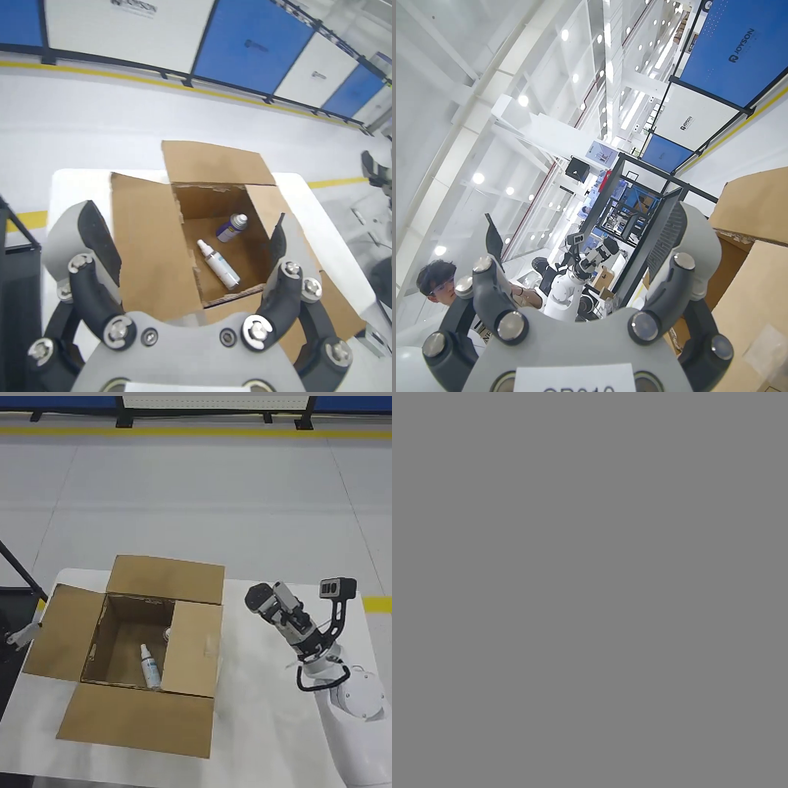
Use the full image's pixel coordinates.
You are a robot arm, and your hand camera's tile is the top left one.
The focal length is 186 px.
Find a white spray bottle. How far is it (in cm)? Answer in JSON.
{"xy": [218, 264], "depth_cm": 44.8}
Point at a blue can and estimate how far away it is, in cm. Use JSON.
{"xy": [231, 227], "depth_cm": 45.6}
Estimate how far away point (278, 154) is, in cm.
221.4
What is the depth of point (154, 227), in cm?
30.2
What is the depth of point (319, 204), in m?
0.821
